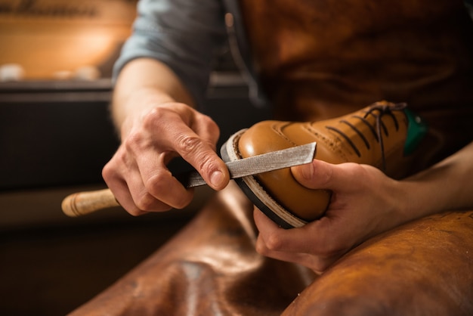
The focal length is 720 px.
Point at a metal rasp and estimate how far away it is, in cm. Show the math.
Location: (195, 178)
Opposite edges: (63, 208), (313, 151)
Apparent size = √((313 − 63)² + (208 − 151)²) = 256 px
Real size ≈ 22.7 cm
Depth = focal length × real size / apparent size = 720 × 22.7 / 256 = 63.8 cm
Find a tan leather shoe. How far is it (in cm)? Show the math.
Location: (332, 147)
Opposite edges: (239, 183), (421, 122)
Apparent size = √((421 − 239)² + (183 − 122)²) = 192 px
Real size ≈ 19.0 cm
Depth = focal length × real size / apparent size = 720 × 19.0 / 192 = 71.2 cm
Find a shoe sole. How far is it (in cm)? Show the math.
Location: (258, 189)
Opposite edges: (224, 144), (289, 227)
Apparent size = √((289 − 224)² + (227 − 144)²) = 105 px
Real size ≈ 9.4 cm
Depth = focal length × real size / apparent size = 720 × 9.4 / 105 = 64.5 cm
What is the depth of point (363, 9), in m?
0.879
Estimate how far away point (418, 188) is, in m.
0.698
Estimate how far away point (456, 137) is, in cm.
87.2
